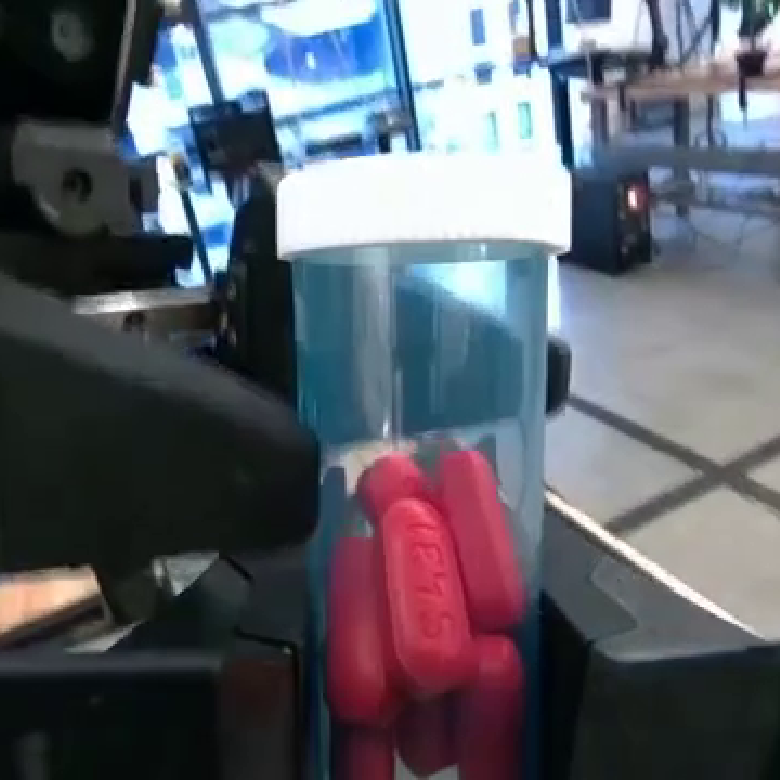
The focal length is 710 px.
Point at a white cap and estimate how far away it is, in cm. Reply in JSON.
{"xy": [391, 198], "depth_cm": 6.0}
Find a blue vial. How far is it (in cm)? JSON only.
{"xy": [419, 235], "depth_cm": 6.0}
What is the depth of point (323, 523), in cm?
6.7
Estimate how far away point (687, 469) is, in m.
2.007
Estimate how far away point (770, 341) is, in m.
2.534
